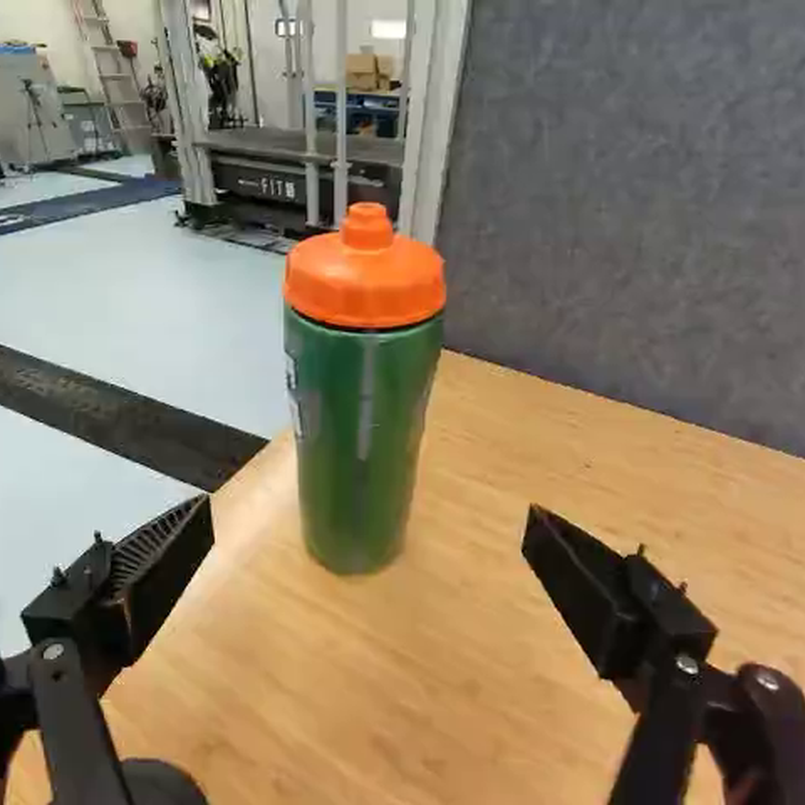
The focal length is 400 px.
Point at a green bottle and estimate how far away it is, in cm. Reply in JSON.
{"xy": [364, 285], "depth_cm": 14.7}
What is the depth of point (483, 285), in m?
0.472
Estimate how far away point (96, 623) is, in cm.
11.1
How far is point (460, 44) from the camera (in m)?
0.355
